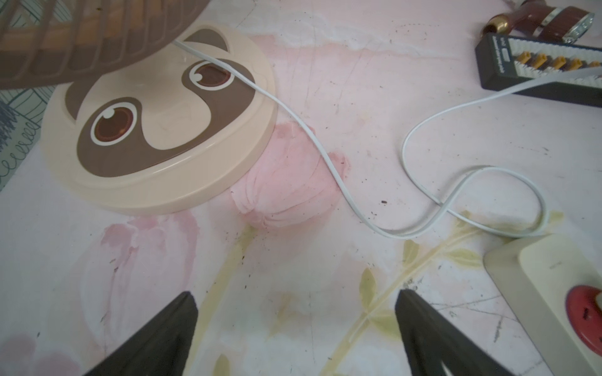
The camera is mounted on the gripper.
| farther object (the surface at <146, 275> | the surface at <349, 90>) | The surface at <349, 90> |
| range to the surface at <334, 295> | 15.9 cm |
| the surface at <345, 188> observed depth | 19.0 cm |
| the surface at <83, 116> or the surface at <505, 289> farther away | The surface at <83, 116> |
| d(the surface at <477, 304>, the surface at <83, 116>) | 35.5 cm |
| point-to-point distance the surface at <349, 90>–the surface at <334, 295> | 19.6 cm |
| range to the surface at <477, 304> | 15.8 cm |
